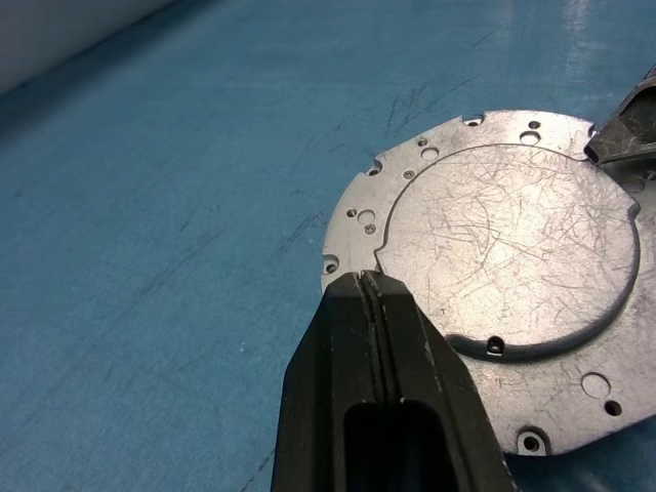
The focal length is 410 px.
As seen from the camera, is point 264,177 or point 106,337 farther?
point 264,177

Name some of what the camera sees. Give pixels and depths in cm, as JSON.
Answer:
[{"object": "lid", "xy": [513, 265], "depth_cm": 10.5}]

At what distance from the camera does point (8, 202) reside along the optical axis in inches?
9.95

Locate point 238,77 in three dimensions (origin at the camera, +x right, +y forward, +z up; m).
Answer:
(-0.069, 0.306, 0.133)

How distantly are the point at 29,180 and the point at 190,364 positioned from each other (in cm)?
21.2

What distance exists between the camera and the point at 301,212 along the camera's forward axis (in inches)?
7.31

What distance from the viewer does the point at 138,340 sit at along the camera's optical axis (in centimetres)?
15.6

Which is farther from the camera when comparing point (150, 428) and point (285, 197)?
point (285, 197)

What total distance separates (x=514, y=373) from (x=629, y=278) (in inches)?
1.50

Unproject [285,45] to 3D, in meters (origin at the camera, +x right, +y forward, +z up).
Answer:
(-0.035, 0.330, 0.170)

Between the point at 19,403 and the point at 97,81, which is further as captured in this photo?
the point at 97,81

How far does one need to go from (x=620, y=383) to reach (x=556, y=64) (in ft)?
0.683

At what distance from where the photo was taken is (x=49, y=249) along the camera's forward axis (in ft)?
0.682

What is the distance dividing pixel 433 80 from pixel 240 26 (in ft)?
0.768

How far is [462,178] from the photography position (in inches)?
5.00

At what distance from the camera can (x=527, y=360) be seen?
0.094 m

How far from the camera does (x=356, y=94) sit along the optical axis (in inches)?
9.92

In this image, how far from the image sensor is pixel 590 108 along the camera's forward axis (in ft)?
0.650
